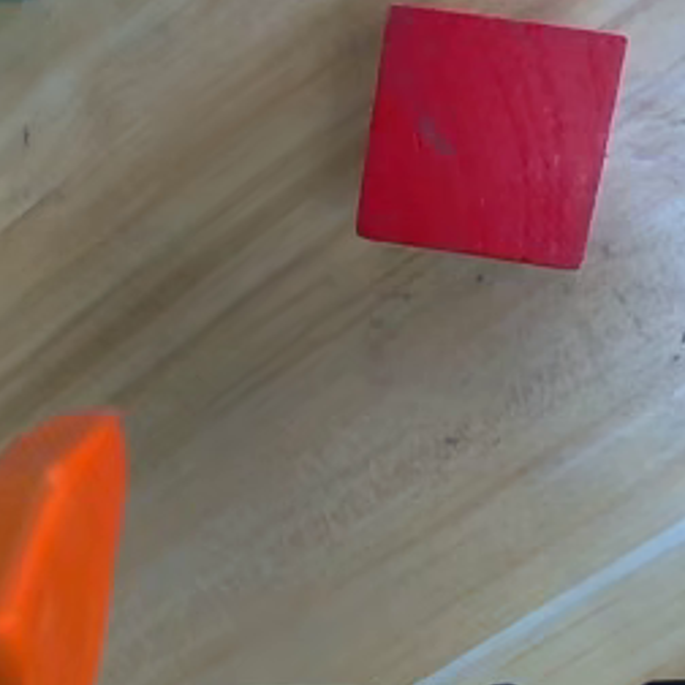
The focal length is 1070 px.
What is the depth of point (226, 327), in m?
0.23
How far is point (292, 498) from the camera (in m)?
0.24
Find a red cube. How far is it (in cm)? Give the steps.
Pixel: (493, 107)
Opposite edges: (473, 255), (508, 21)
Size in pixels = √((508 - 473)² + (255 - 21)²) = 237 px
True size ≈ 3.9 cm
Distance = focal length × true size / size in pixels = 1070 × 3.9 / 237 = 17.6 cm
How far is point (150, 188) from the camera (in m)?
0.23
